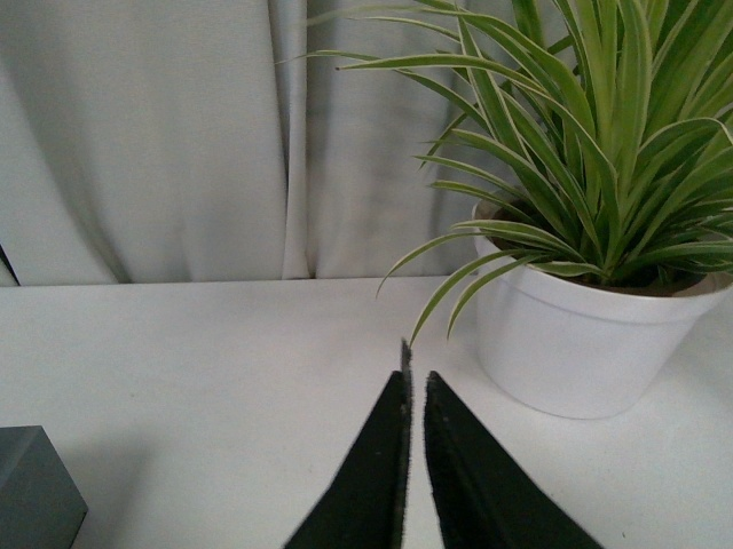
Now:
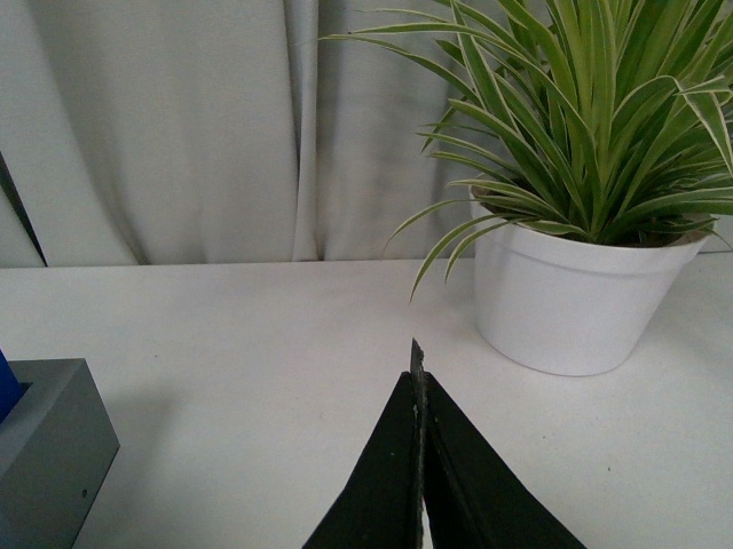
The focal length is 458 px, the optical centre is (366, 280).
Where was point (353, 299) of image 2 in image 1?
[346, 324]
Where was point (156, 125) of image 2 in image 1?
[131, 137]
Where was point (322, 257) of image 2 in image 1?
[314, 275]
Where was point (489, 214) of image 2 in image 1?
[497, 251]
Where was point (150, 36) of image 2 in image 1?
[121, 41]
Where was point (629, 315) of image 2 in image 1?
[646, 360]
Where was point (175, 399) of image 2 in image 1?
[152, 448]
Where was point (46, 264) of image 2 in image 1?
[17, 283]
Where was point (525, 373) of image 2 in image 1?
[530, 414]
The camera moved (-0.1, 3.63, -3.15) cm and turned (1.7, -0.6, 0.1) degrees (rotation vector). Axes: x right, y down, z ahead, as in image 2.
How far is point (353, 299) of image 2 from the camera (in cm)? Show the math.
In image 1: (346, 324)
Lens distortion: small
Corrected for the turn = (346, 324) rotated by (-1.7, 0.6, -0.1) degrees = (351, 338)
Parallax in y = 338 - 299 = 39 px
Pixels from centre = 338 - 280 = 58 px
Depth = (focal length * move down - pixels from centre * move ahead) / parallax = (458 * 3.63 - 58 * (-3.15)) / 39 = (1662.54 - (-182.7)) / 39 = 1845.24 / 39 = 47.3 cm
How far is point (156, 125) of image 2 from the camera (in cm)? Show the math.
In image 1: (131, 137)
Lens distortion: small
Corrected for the turn = (131, 137) rotated by (-1.7, 0.6, -0.1) degrees = (139, 153)
Parallax in y = 153 - 125 = 28 px
Pixels from centre = 153 - 280 = -127 px
Depth = (focal length * move down - pixels from centre * move ahead) / parallax = (458 * 3.63 - (-127) * (-3.15)) / 28 = (1662.54 - 400.05) / 28 = 1262.49 / 28 = 45.1 cm
